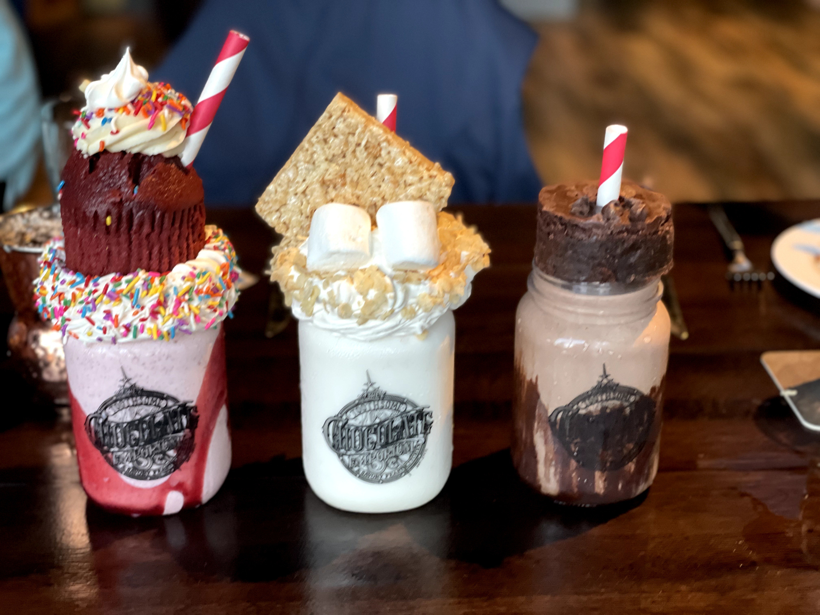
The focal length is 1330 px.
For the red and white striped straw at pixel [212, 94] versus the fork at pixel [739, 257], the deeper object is the fork.
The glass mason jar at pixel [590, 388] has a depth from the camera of 73.1 centimeters.
